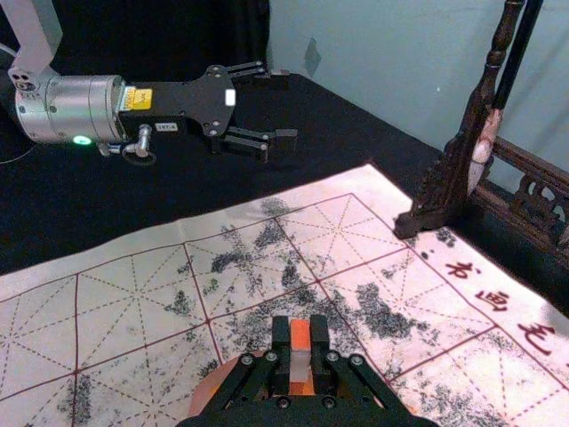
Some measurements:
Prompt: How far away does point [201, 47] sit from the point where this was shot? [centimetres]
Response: 83.4cm.

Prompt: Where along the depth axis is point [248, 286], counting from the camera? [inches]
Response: 12.1in.

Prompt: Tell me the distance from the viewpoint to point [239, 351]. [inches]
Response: 10.1in.

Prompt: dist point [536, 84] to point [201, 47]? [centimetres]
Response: 71.7cm.

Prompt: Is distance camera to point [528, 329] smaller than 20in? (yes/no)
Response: Yes.

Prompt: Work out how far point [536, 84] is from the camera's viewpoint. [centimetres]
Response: 33.9cm.

